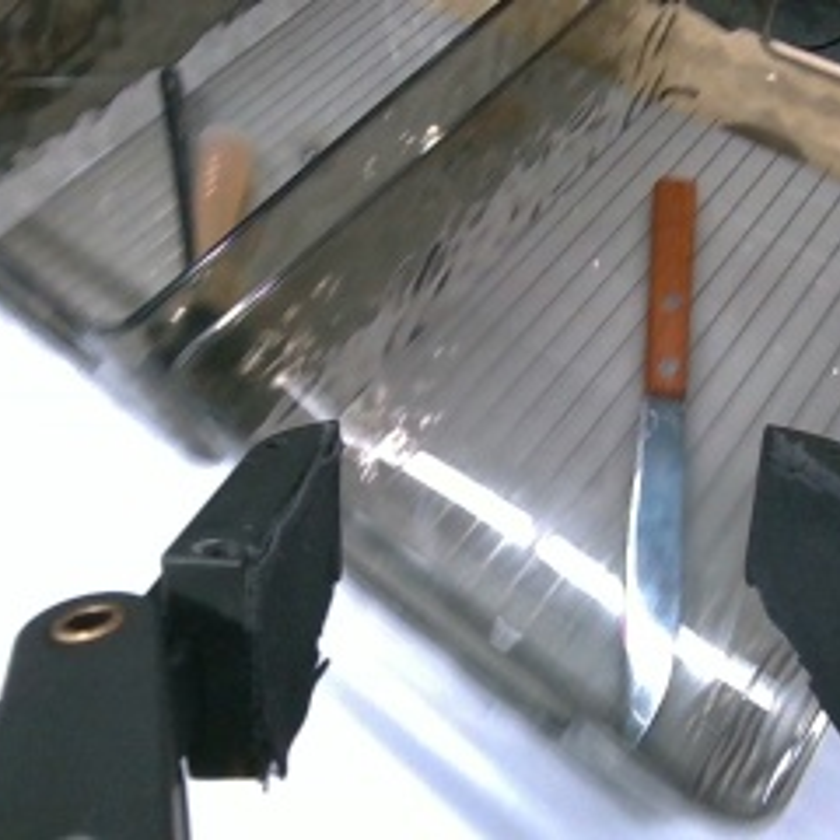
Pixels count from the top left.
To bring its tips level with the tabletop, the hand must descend 12.2 centimetres.
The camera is 22.3 centimetres above the tabletop.
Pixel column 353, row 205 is 5.4 centimetres above the tabletop.
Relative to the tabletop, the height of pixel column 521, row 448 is 0.0 centimetres.
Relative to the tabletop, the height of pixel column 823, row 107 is 1.7 centimetres.
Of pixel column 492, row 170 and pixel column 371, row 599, pixel column 371, row 599 is lower.
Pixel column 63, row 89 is 3.2 centimetres above the tabletop.
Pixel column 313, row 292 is 3.8 centimetres above the tabletop.
